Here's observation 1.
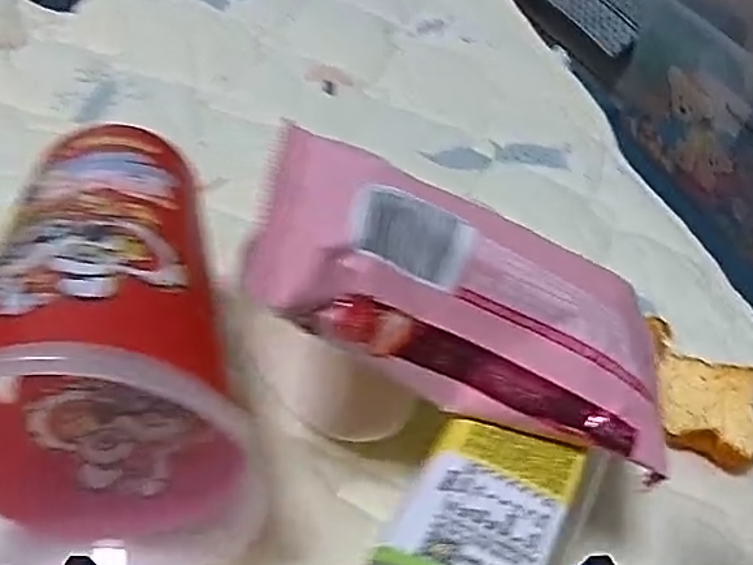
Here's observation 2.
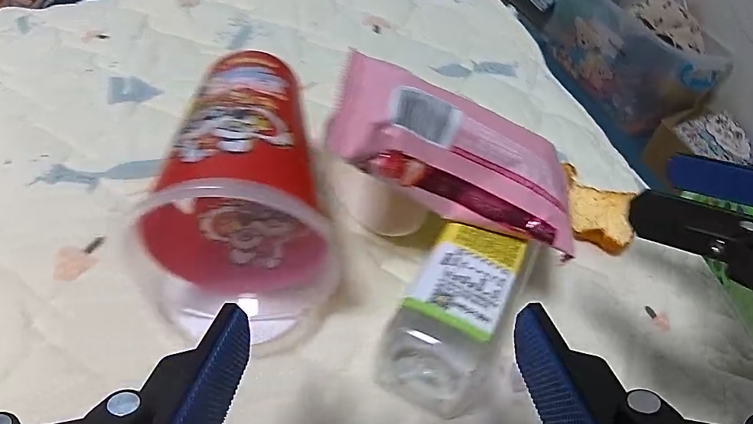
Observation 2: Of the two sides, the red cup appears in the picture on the left.
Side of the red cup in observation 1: left.
